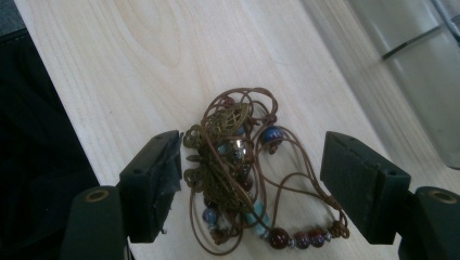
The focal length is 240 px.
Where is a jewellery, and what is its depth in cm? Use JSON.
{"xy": [237, 132], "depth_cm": 10.7}
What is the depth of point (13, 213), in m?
0.18
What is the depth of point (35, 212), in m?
0.18
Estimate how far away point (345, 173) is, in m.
0.08
